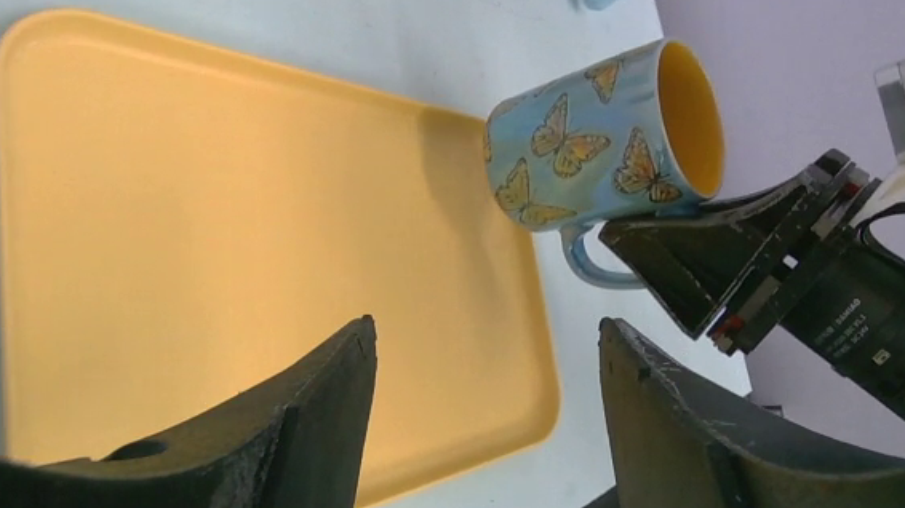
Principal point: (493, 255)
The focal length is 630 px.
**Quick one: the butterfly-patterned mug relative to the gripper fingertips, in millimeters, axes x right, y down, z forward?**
(60, -74, 155)

